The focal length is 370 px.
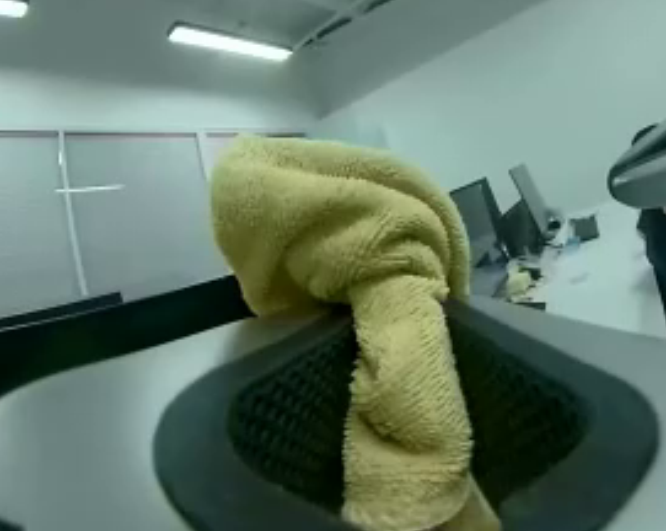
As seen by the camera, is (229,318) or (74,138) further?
(74,138)

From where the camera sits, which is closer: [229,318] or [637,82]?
[229,318]

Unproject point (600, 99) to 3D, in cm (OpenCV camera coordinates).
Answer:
(232.1, -126.7, 247.5)

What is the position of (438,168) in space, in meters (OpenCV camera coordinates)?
(1.067, -0.942, 3.578)

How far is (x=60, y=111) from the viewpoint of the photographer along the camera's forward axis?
235.3cm

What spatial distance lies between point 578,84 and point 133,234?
3.91 metres

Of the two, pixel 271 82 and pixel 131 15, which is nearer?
pixel 131 15

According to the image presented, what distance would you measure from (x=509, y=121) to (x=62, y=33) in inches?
157.53

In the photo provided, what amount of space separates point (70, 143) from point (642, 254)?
3428mm

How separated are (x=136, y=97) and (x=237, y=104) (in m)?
1.06

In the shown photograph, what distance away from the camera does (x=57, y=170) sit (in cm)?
236.6

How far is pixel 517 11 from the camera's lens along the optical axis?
2630mm

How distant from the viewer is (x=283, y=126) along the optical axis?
4002 mm

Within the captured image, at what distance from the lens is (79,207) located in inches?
97.79

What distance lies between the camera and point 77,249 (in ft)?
8.09

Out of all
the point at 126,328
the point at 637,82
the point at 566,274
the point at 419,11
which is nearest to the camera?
the point at 126,328

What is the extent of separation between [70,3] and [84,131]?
113.6 cm

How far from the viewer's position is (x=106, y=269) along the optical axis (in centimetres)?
261.7

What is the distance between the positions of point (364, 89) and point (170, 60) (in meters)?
2.13

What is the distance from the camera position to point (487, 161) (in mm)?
3252

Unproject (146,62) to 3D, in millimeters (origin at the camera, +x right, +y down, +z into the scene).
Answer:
(-1736, -1654, 2826)

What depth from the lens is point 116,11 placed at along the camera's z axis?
2.56 m

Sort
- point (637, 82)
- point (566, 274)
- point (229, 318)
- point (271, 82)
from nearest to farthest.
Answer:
point (229, 318) → point (566, 274) → point (637, 82) → point (271, 82)
